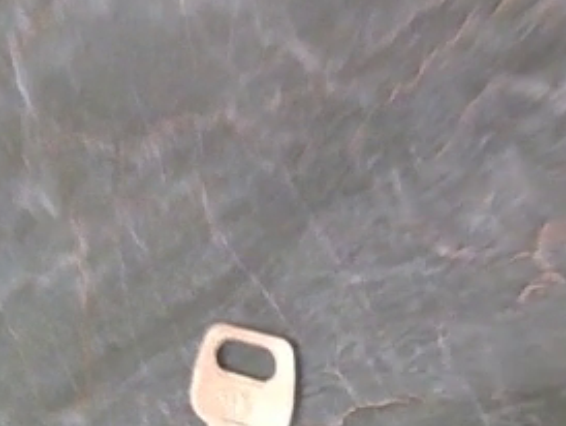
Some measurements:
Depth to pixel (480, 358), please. 13.3 cm
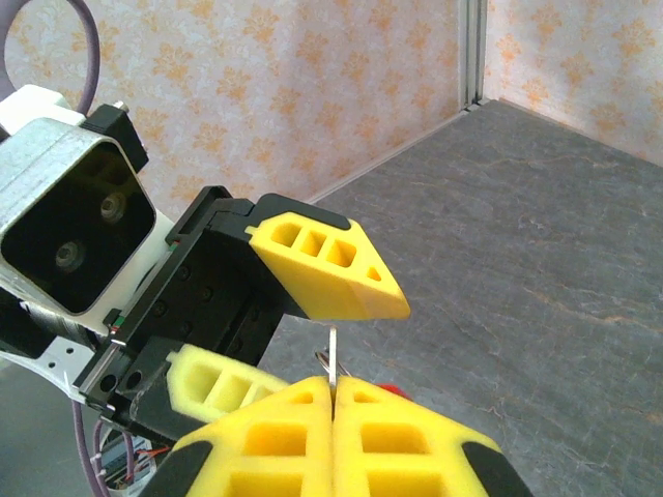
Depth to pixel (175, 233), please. 17.1 cm
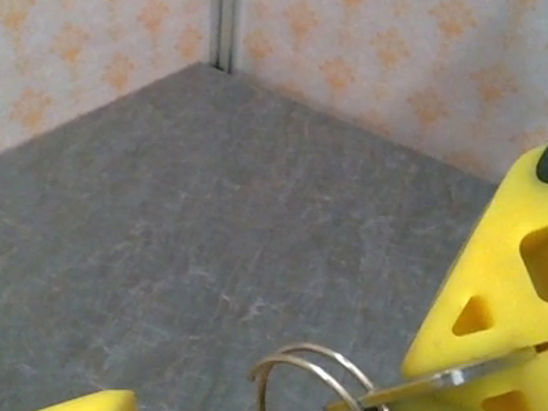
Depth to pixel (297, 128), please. 79.8 cm
